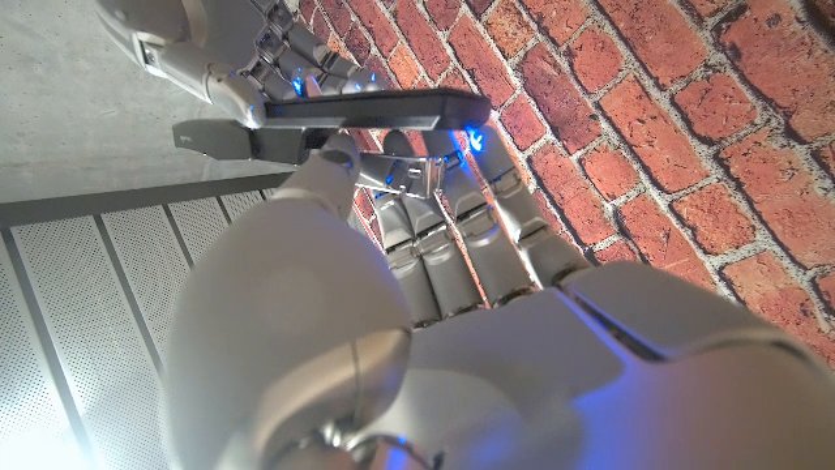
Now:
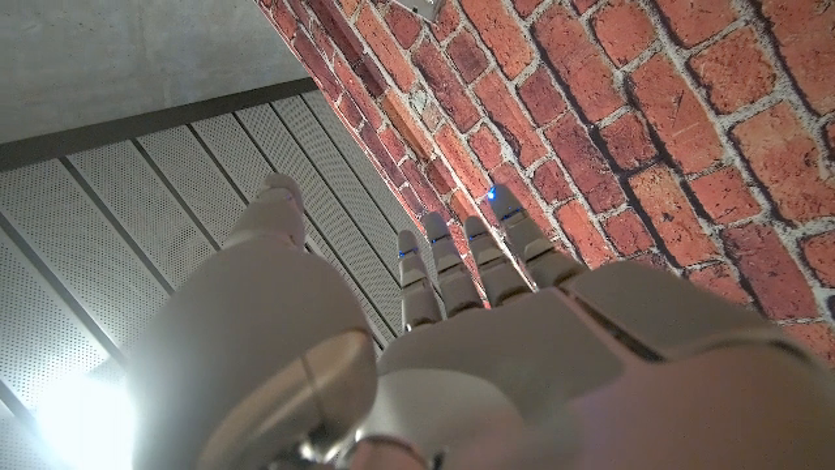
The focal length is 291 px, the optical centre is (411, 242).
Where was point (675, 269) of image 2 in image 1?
hidden
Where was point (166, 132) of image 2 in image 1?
[196, 201]
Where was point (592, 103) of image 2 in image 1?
[582, 231]
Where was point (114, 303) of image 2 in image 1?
[92, 361]
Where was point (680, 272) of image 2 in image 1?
hidden
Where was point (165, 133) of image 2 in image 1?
[194, 202]
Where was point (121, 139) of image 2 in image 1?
[155, 203]
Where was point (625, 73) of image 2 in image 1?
[610, 210]
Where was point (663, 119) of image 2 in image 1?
[649, 254]
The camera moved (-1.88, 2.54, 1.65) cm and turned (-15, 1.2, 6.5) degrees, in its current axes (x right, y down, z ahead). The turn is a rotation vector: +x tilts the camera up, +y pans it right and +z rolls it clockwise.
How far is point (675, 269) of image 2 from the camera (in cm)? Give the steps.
Match in image 1: hidden, so can't triangulate
Depth by eye ≈ 53.8 cm
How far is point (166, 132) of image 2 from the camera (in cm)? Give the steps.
Match in image 1: (196, 201)
Lens distortion: small, but non-square pixels can throw off triangulation
Depth by eye ≈ 115.7 cm
